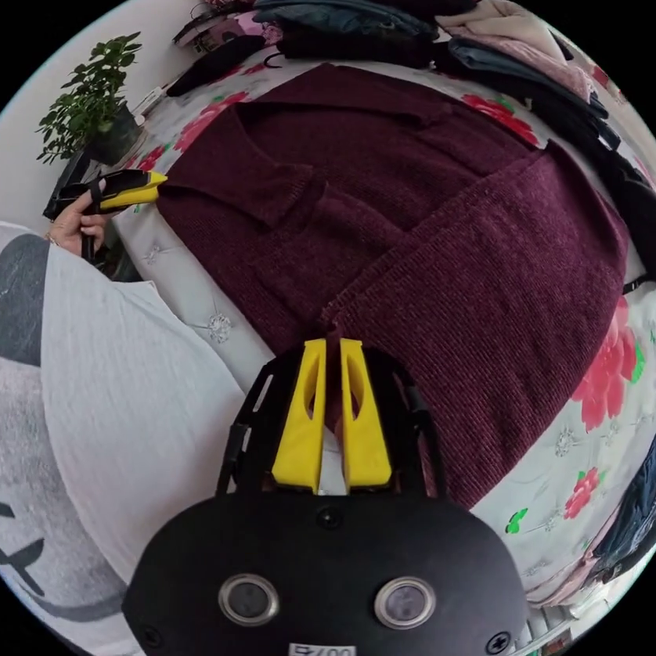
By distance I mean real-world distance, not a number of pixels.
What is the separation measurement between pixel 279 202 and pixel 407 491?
0.826 ft

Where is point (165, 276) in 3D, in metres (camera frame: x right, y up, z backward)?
(-0.215, 0.073, -0.241)

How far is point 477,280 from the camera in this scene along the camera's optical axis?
0.539ft

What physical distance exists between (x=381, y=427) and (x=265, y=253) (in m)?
0.190

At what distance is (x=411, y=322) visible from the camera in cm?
16.8

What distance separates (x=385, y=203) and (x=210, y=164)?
0.240 meters

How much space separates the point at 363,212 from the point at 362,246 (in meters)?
0.037

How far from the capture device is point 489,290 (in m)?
0.162

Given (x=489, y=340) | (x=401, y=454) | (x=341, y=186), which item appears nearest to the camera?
(x=401, y=454)

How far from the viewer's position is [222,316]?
21.1 centimetres

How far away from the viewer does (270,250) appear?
0.672 feet

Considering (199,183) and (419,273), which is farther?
(199,183)

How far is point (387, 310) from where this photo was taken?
0.566 feet

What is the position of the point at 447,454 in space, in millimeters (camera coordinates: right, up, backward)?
(98, -100, -145)

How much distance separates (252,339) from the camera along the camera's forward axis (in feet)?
0.657

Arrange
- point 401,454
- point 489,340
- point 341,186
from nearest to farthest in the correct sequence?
point 401,454, point 489,340, point 341,186

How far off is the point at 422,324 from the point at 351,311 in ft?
0.189

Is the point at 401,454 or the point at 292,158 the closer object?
the point at 401,454

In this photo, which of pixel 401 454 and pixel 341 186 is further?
pixel 341 186

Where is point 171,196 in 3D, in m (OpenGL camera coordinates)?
(-0.231, 0.205, -0.247)

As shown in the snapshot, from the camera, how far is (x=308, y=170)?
20.9 centimetres

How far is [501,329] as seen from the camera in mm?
155

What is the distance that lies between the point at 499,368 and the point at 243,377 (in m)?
0.230
